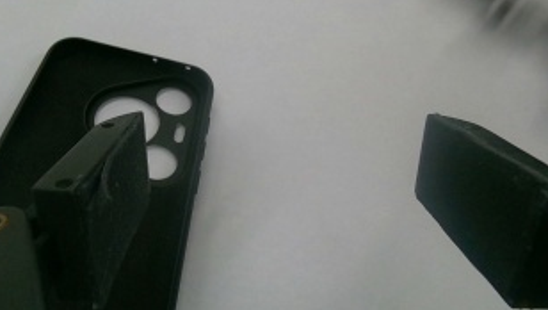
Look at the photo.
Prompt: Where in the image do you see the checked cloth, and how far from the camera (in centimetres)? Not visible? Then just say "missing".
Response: missing

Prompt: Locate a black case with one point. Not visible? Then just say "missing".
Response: 43,122

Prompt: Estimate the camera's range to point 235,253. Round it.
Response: Point 235,253 sits about 16cm away.

